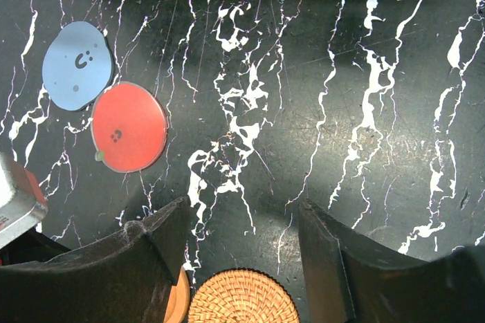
> how far and which way, in camera directions (left/right, up/down, forward/back), is the blue-grey coaster near (78, 57) from the orange coaster near (129, 121)?
Left: 2.3 inches; up: 2.7 inches; forward: 0.5 inches.
> Assess: is the blue-grey coaster near (78, 57) narrow enough for a finger spread of 1.7 inches? Answer yes or no.
No.
